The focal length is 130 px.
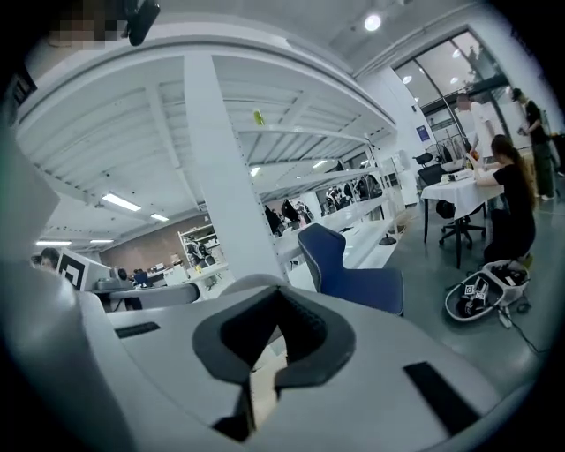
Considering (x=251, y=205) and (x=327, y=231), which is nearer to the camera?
(x=251, y=205)

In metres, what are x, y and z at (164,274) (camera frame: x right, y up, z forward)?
(-4.349, -1.990, 3.848)

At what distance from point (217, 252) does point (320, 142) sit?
2.261 m

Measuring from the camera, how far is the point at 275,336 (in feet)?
1.340

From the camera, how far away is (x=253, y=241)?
581mm

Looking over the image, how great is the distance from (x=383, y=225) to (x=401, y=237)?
64.2cm

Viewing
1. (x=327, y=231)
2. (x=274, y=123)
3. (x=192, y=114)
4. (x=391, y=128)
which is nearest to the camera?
(x=192, y=114)

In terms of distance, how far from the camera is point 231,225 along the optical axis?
0.544 metres

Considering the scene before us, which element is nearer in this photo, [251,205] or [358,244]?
[251,205]

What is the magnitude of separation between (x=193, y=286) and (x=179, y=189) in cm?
396.8

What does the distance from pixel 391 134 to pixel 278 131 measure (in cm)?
462.3

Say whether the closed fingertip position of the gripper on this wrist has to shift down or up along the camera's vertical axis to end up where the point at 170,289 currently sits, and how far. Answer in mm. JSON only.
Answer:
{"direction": "down", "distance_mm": 30}

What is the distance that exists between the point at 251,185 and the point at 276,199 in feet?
2.644

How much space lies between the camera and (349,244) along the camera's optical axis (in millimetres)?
1490

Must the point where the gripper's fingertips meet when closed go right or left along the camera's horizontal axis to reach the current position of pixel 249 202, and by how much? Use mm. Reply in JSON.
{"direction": "left", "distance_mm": 137}

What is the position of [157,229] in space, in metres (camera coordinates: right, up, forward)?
(-4.311, -0.256, 3.671)

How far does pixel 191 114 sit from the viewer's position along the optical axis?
0.491 meters

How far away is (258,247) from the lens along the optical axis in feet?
1.926

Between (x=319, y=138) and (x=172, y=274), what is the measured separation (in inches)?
226.86

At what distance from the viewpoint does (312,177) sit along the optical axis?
92.8cm

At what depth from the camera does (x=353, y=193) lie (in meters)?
2.042

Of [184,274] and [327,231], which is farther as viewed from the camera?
[184,274]

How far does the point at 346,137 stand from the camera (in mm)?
1258

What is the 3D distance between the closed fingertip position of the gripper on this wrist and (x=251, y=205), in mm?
522

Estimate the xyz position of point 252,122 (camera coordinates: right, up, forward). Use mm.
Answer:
(-467, 1653, 1890)

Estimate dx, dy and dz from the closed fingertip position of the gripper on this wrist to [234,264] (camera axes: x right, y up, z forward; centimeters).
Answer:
(-18.9, -12.6, 42.3)

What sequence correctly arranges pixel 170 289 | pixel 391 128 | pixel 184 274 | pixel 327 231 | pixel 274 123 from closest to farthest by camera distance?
pixel 170 289 < pixel 327 231 < pixel 274 123 < pixel 391 128 < pixel 184 274
